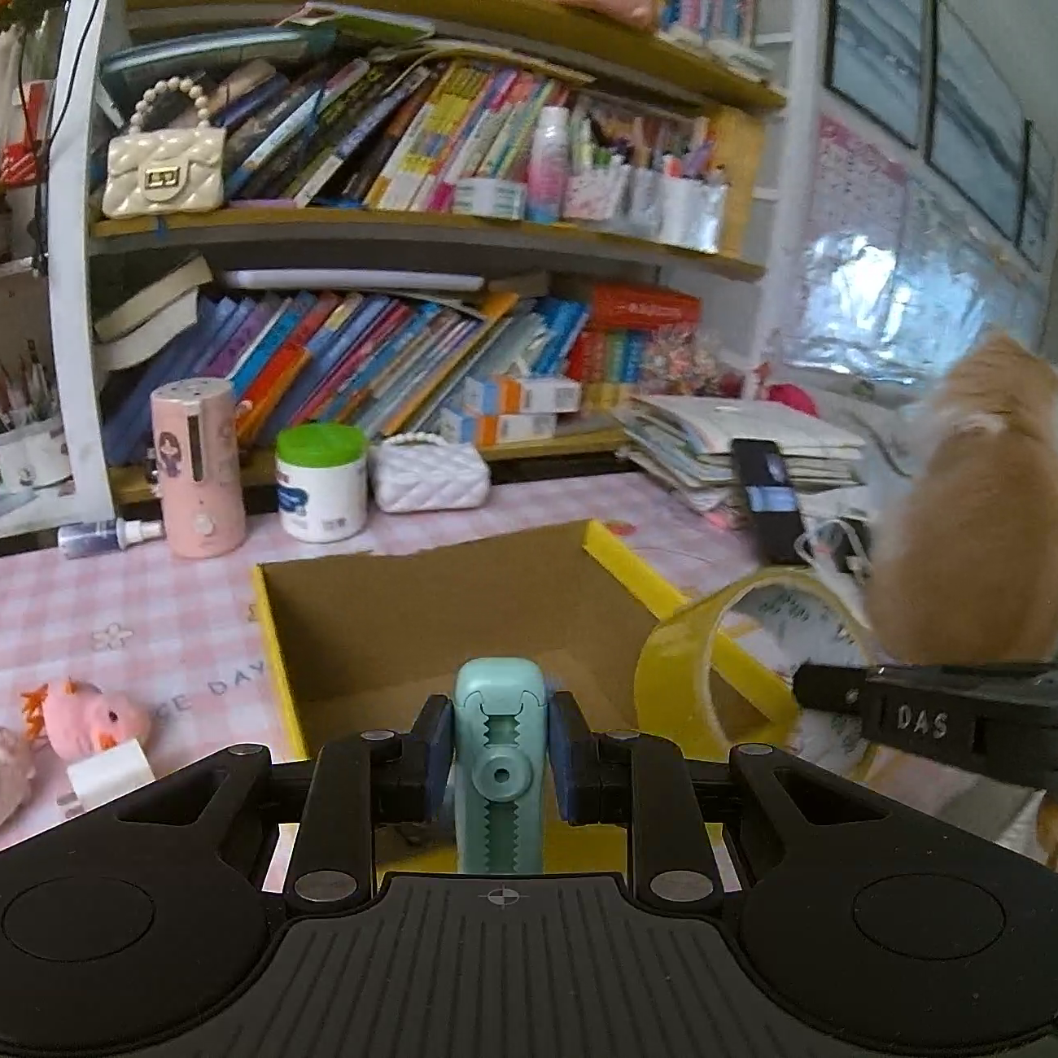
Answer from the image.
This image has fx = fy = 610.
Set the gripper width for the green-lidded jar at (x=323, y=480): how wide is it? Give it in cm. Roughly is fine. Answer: 9cm
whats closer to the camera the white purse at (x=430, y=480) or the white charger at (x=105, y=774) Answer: The white charger
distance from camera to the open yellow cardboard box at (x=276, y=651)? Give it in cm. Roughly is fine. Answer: 28cm
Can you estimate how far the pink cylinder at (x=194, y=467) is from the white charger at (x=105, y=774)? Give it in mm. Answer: 304mm
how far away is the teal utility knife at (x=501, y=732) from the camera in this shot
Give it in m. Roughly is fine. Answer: 0.13m
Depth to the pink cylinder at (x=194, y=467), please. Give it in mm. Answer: 492mm
